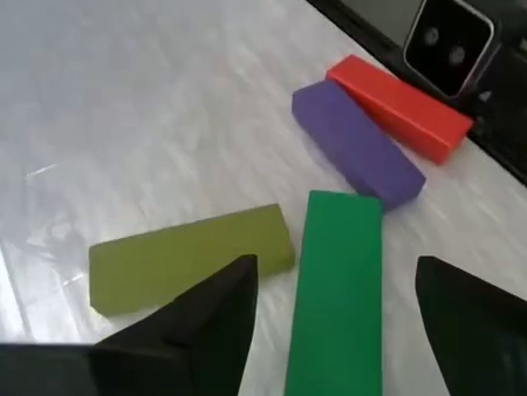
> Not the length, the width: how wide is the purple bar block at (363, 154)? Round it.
3 centimetres
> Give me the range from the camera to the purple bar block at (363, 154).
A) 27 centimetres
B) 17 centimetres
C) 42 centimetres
B) 17 centimetres
